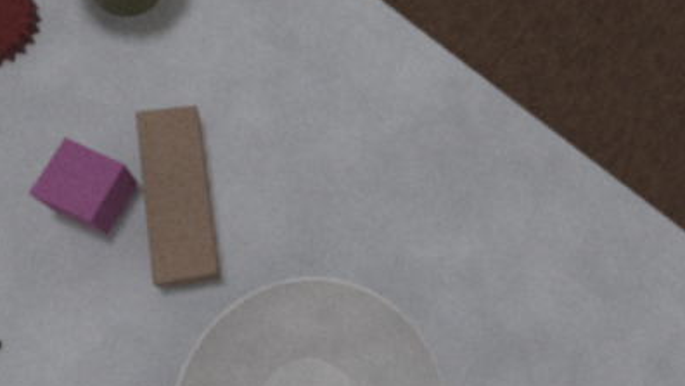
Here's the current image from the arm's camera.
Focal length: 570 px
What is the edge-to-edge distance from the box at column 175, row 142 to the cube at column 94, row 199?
approximately 5 millimetres

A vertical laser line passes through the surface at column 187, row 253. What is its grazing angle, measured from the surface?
approximately 90 degrees

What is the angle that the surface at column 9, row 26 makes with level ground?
approximately 1 degree

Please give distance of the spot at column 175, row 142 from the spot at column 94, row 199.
approximately 48 millimetres

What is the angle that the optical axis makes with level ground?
approximately 72 degrees

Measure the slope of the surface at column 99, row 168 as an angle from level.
approximately 0 degrees

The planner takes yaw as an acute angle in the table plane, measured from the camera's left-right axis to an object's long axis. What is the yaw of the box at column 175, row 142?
approximately 80 degrees

